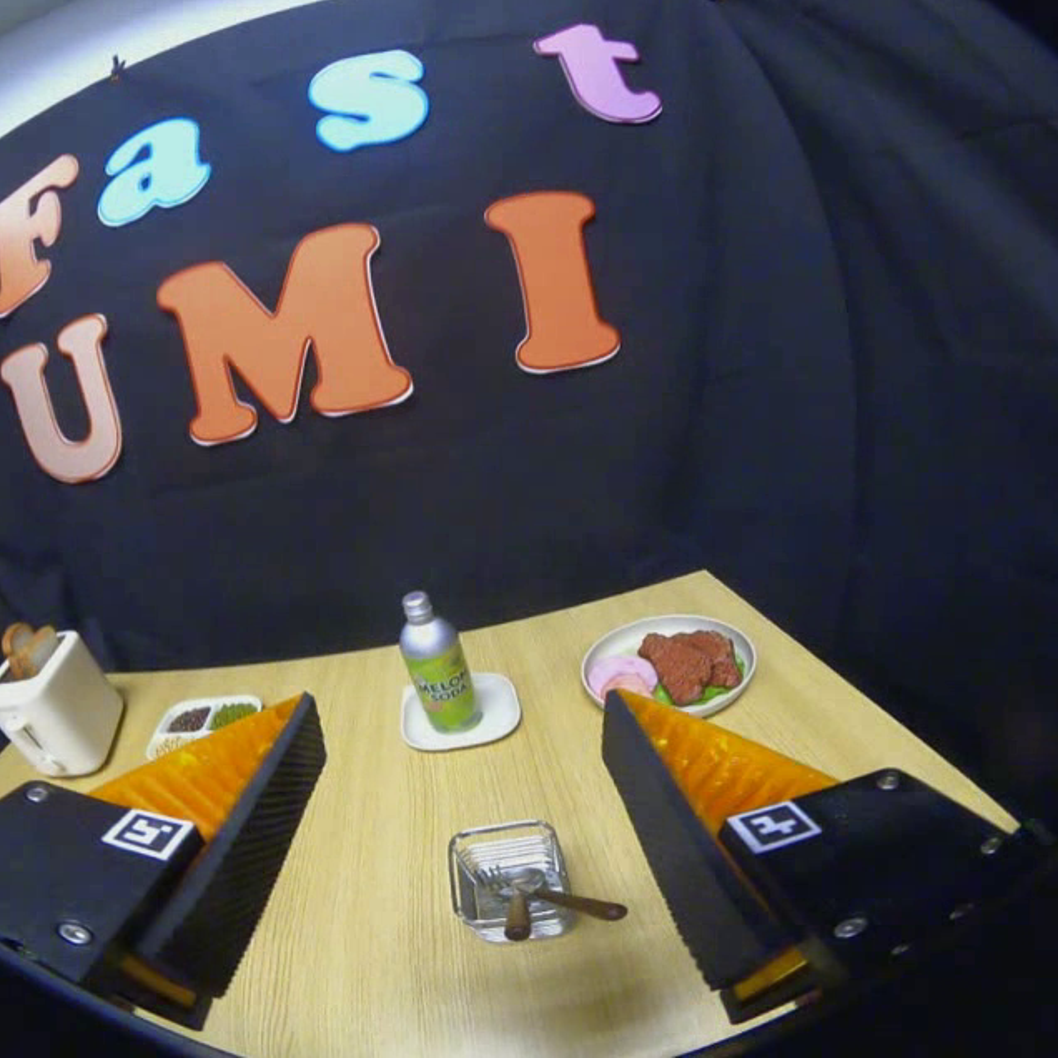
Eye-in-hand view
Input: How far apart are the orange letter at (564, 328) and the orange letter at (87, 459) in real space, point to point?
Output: 84.1 centimeters
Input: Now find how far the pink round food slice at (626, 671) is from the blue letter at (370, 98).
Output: 101.7 centimeters
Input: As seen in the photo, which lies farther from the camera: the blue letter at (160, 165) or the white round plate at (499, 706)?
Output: the blue letter
